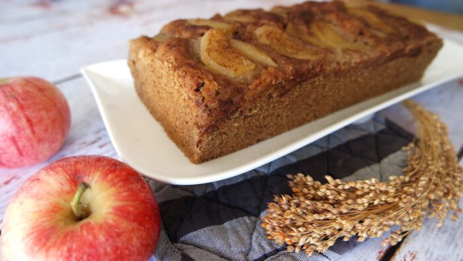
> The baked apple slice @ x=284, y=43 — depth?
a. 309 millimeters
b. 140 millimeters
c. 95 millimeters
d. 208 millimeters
a
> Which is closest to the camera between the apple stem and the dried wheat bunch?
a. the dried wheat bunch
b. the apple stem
b
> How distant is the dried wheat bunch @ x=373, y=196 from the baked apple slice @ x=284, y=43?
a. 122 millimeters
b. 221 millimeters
a
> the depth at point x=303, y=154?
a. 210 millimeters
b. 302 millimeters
b
